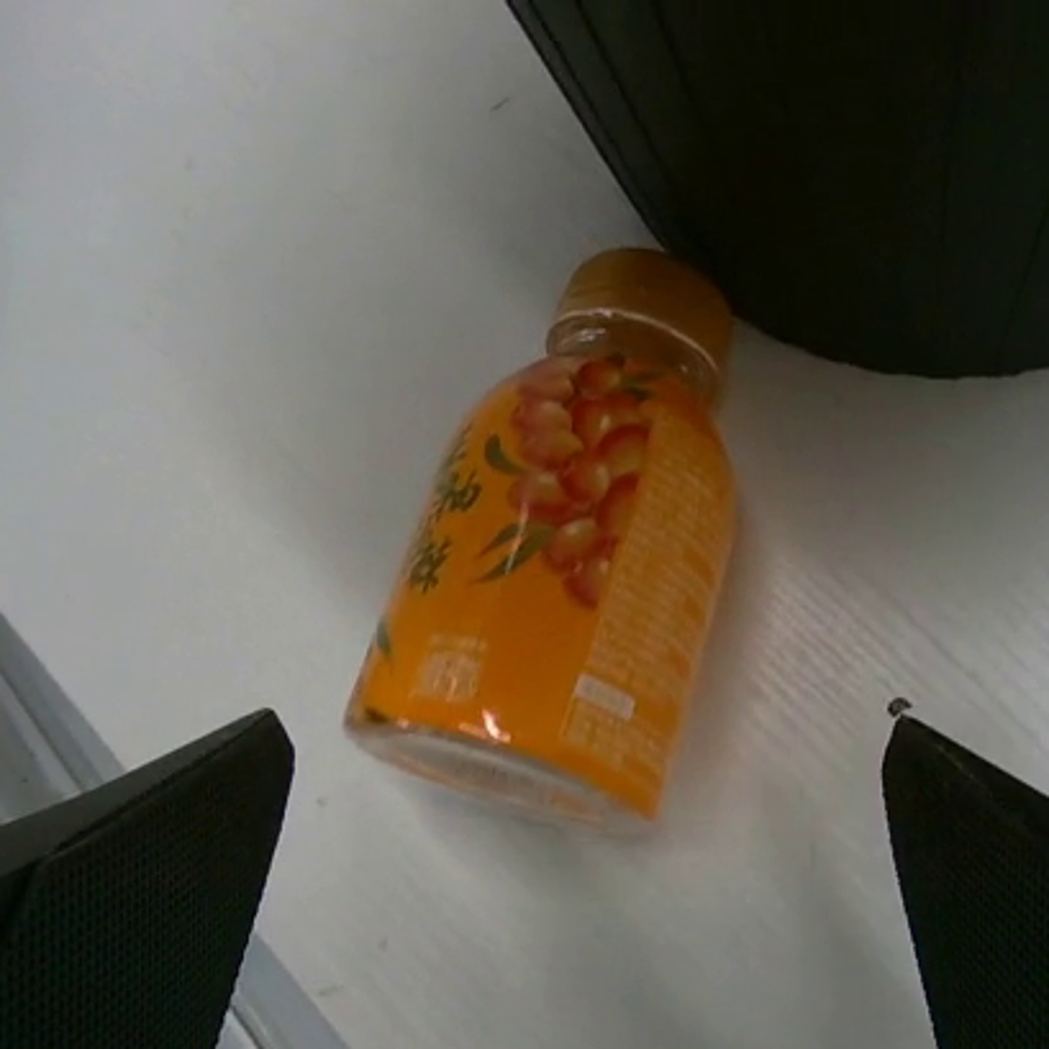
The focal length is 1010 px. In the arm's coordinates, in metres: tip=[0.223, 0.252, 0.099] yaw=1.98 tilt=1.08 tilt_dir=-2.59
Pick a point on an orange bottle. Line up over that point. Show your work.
Orange bottle: pixel (560, 591)
Going straight down, the gripper lands at: (627, 753)
Offset right in the picture ≈ -0.010 m
Offset up in the picture ≈ 0.027 m
Picture right, in the arm's axes = (cos(yaw), sin(yaw)) = (cos(1.98), sin(1.98)) = (-0.398, 0.917)
Picture up, in the arm's axes = (-sin(yaw), cos(yaw)) = (-0.917, -0.398)
Move = offset right × picture right + offset up × picture up = -0.010 × (-0.398, 0.917) + 0.027 × (-0.917, -0.398) = (-0.021, -0.020) m
Target = tip + move = (0.223, 0.252) + (-0.021, -0.020) = (0.202, 0.232) m
Length of the move = √((-0.021)² + (-0.020)²) = 0.029 m
Lined up before moving (within 0.02 m)? 0.029 ≥ 0.02, so no
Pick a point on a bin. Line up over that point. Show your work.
Bin: pixel (983, 155)
Going straight down, the gripper lands at: (627, 753)
Offset right in the picture ≈ 0.060 m
Offset up in the picture ≈ 0.080 m
Picture right, in the arm's axes = (cos(yaw), sin(yaw)) = (cos(1.98), sin(1.98)) = (-0.398, 0.917)
Picture up, in the arm's axes = (-sin(yaw), cos(yaw)) = (-0.917, -0.398)
Move = offset right × picture right + offset up × picture up = 0.060 × (-0.398, 0.917) + 0.080 × (-0.917, -0.398) = (-0.097, 0.023) m
Target = tip + move = (0.223, 0.252) + (-0.097, 0.023) = (0.126, 0.275) m
Length of the move = √((-0.097)² + 0.023²) = 0.100 m
Lined up before moving (within 0.02 m)? 0.100 ≥ 0.02, so no
